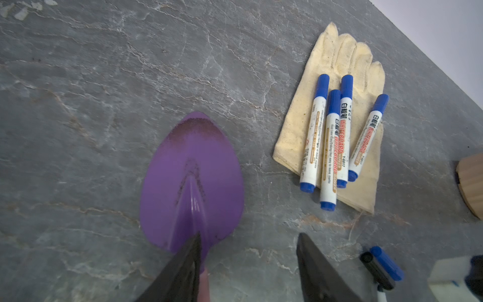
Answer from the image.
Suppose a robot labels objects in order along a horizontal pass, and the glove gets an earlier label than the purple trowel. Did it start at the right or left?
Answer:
Right.
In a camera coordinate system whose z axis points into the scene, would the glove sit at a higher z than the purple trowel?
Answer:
Yes.
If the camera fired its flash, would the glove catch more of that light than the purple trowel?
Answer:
No.
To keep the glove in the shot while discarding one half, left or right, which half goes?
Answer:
Left.
